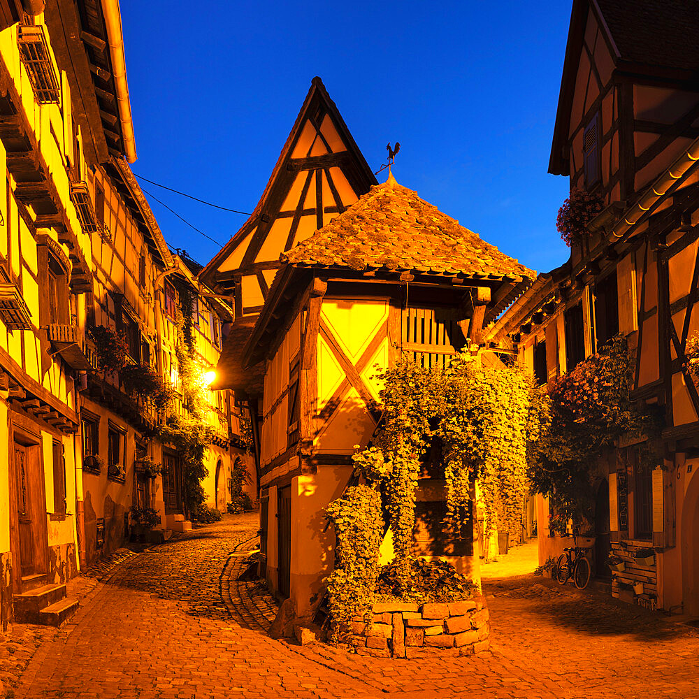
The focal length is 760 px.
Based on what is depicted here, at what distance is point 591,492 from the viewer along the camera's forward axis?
582 inches

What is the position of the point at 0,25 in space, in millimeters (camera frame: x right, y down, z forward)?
(-3709, -3442, 8039)

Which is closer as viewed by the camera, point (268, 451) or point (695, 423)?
point (695, 423)

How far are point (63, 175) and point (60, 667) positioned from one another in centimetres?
794

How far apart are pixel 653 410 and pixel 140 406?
12.9 meters

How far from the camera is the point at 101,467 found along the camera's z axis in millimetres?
15852

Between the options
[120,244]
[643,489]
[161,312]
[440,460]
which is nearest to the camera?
[440,460]

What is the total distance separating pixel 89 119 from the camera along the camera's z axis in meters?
15.0

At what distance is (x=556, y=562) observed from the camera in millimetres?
15953

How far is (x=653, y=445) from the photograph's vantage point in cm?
1183

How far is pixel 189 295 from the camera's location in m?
28.4

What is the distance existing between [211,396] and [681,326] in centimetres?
2284

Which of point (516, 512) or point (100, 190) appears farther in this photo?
point (100, 190)

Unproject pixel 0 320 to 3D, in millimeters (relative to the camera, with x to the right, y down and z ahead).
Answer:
(-4224, -351, 9156)

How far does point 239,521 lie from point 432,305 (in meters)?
19.5

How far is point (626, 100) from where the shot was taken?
44.8 feet

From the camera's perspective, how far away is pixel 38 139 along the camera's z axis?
10.6 m

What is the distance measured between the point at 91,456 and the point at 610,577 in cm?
1029

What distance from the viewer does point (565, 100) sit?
54.5ft

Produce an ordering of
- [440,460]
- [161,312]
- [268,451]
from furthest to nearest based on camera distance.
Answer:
[161,312] > [268,451] > [440,460]

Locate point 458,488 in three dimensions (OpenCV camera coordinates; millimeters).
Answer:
(1329, 1704, 9250)

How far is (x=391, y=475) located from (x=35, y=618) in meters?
4.94
